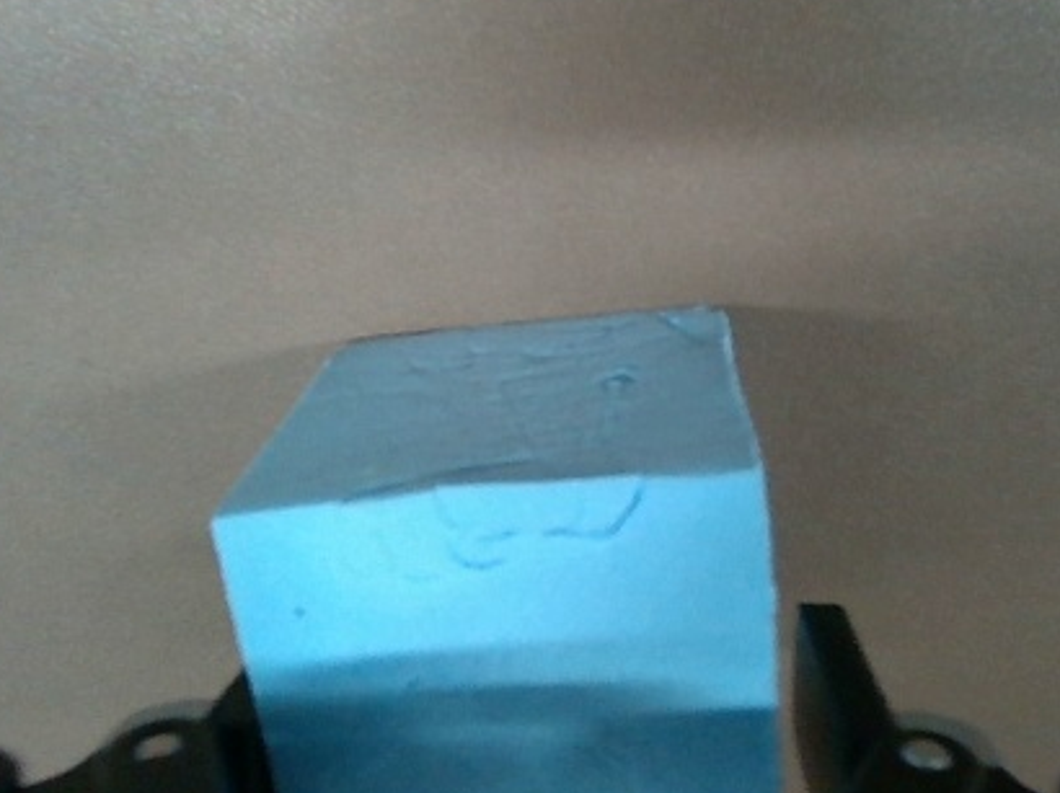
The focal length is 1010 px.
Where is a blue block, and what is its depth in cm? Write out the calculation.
Pixel: (510, 577)
Edges: (241, 648), (777, 599)
Size in pixels = √((777 − 241)² + (648 − 599)²) = 538 px
Actual size ≈ 5.8 cm
Distance = focal length × actual size / size in pixels = 1010 × 5.8 / 538 = 10.9 cm
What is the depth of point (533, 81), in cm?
14.8
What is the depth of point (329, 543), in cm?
10.3
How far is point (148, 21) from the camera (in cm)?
14.4
